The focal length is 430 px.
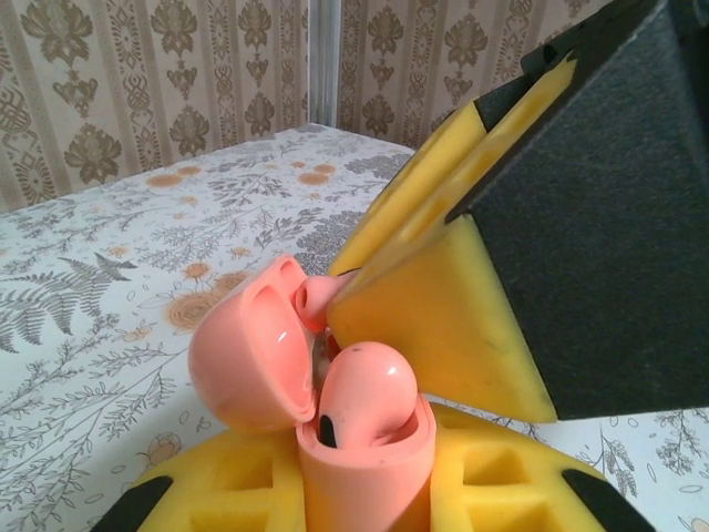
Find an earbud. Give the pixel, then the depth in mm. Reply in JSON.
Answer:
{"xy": [366, 392], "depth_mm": 63}

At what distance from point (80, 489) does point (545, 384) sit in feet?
0.770

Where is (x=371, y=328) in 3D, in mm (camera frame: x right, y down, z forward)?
(2, 11, 78)

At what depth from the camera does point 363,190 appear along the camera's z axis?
21.35 inches

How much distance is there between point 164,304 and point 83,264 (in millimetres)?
99

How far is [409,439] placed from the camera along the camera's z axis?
61 millimetres

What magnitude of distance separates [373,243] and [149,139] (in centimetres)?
56.5

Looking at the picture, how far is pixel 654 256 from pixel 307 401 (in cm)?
5.3

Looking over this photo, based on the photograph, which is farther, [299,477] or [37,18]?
[37,18]

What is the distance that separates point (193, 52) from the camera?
586 mm

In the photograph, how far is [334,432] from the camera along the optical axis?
0.062 m

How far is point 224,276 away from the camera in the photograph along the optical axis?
365mm

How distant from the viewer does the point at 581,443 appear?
248mm

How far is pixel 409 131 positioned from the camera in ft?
2.512

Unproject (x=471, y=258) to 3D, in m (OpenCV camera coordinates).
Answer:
(0.015, -0.001, 0.059)

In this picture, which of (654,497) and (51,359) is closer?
(654,497)

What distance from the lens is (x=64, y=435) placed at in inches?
9.08

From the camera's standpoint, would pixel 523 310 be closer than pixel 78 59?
Yes
